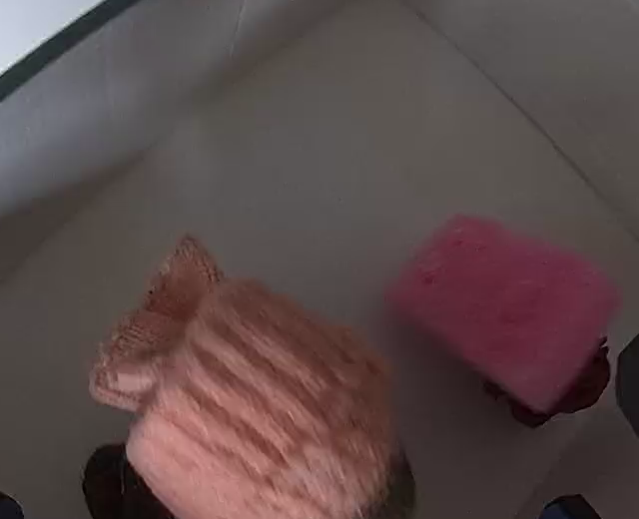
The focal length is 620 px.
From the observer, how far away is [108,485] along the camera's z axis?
0.495 ft

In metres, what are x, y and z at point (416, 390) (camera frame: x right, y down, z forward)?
(0.037, 0.049, 0.225)

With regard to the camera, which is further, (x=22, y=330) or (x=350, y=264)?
(x=350, y=264)

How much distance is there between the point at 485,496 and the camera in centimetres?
21.9

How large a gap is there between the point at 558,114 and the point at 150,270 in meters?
0.189

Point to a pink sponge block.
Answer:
(507, 307)

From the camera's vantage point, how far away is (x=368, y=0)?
273 mm

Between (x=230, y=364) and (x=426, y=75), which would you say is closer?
(x=230, y=364)

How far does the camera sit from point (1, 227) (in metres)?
0.167

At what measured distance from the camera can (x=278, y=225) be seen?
23.1 cm

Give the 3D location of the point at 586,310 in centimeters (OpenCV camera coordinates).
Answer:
(8.2, 1.4, 17.5)

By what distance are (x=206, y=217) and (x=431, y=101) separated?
0.113 meters

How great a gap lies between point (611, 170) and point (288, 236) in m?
0.151

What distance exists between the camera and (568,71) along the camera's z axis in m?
0.240

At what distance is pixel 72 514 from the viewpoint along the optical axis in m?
0.185

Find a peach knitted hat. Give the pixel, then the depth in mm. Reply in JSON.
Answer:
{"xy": [262, 428], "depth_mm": 113}

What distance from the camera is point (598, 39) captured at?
0.218 m

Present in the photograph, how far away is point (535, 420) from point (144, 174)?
0.574 feet

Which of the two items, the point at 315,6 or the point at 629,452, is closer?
the point at 629,452
